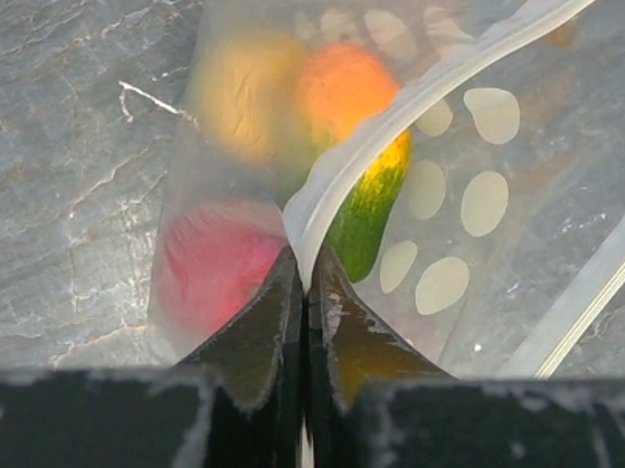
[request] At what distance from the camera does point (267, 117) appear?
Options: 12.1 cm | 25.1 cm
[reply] 25.1 cm
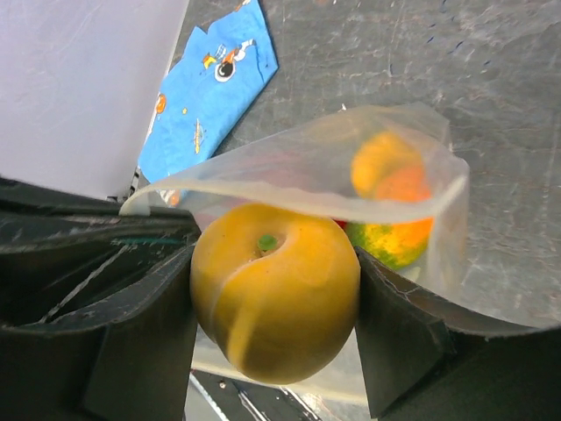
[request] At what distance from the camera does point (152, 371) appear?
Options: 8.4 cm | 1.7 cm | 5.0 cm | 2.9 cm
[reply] 8.4 cm
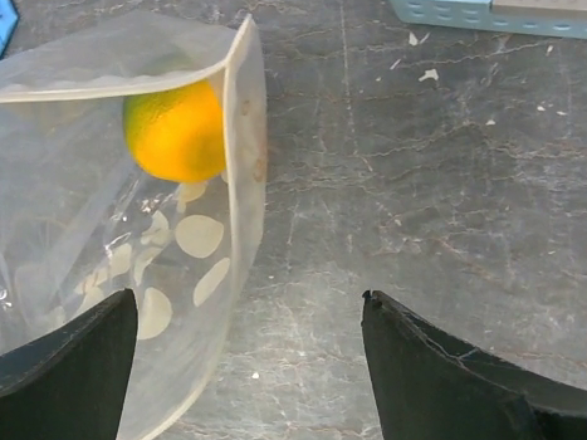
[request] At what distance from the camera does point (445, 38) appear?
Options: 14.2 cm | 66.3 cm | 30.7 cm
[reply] 30.7 cm
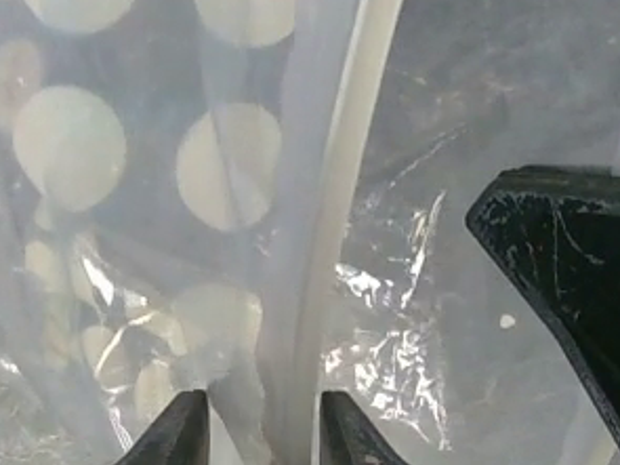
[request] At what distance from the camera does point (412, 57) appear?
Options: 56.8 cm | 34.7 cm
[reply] 34.7 cm
